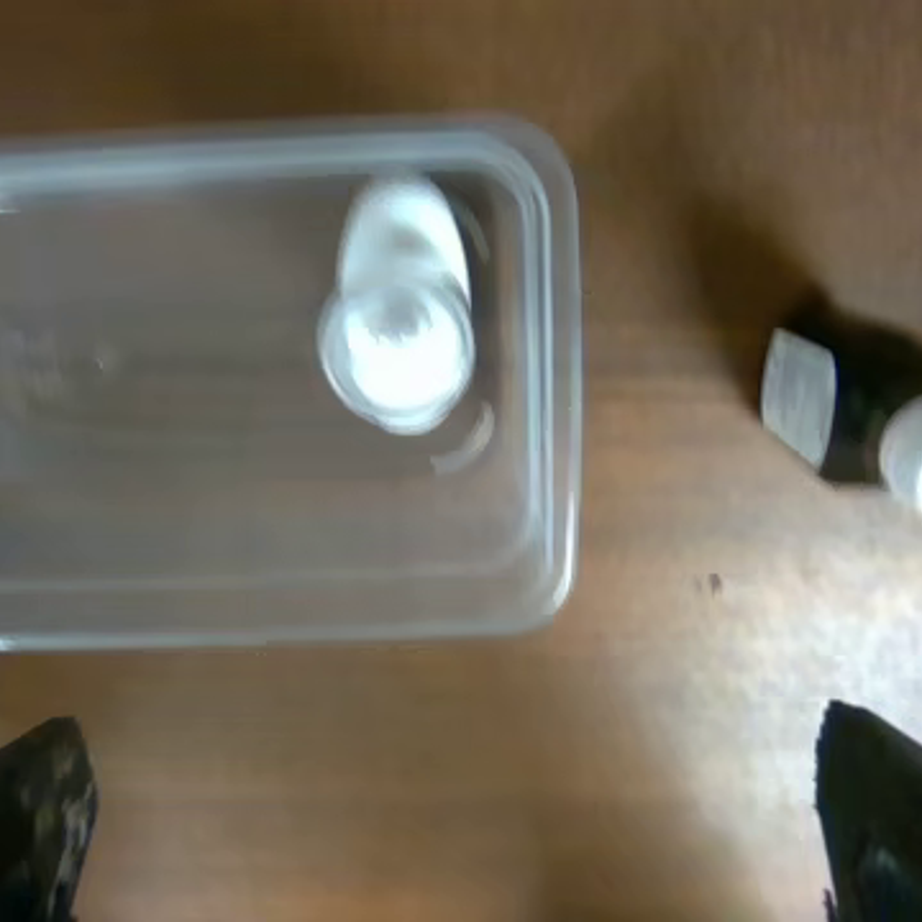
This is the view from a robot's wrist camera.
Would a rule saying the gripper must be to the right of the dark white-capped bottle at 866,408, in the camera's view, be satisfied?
no
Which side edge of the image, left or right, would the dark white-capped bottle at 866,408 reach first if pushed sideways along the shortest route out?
right
